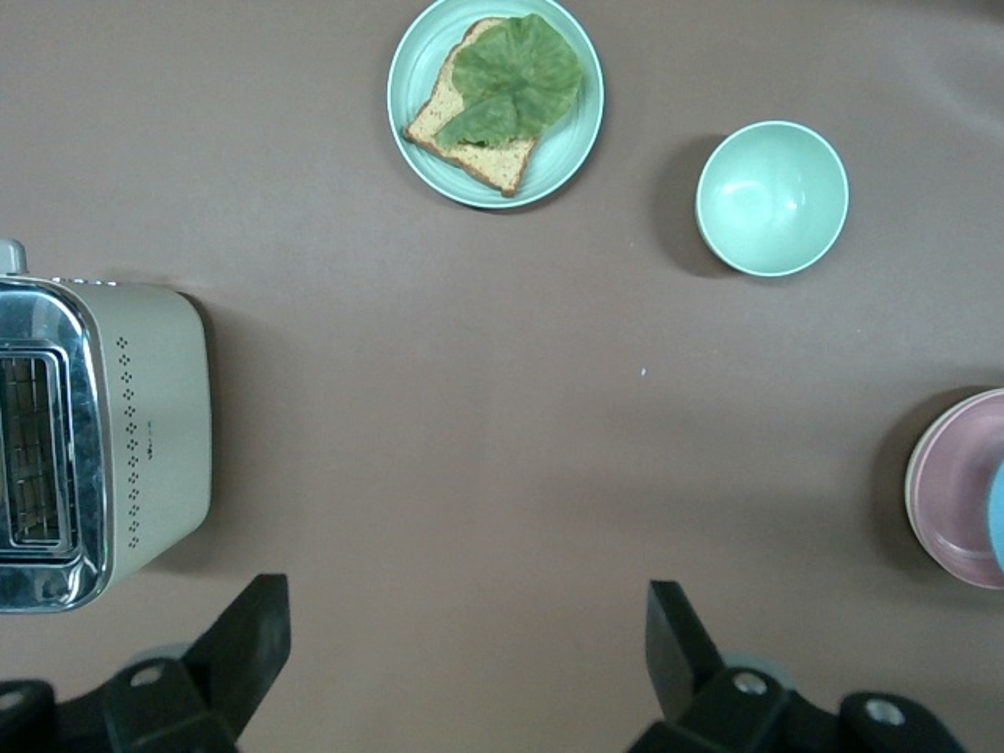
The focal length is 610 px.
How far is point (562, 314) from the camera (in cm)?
59.8
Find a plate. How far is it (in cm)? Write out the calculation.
Location: (436, 30)
Edges: (388, 104), (603, 104)
Apparent span = 603 - 388 = 215 px
Actual span ≈ 19.9 cm
Depth = focal length * actual span / apparent span = 610 * 19.9 / 215 = 56.5 cm
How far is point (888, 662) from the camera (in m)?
0.634
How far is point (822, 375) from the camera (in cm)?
60.4
